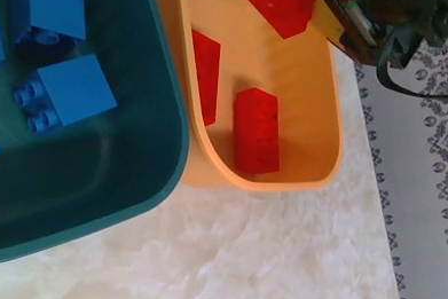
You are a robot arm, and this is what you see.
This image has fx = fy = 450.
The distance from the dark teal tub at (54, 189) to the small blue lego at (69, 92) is 5.8 cm.
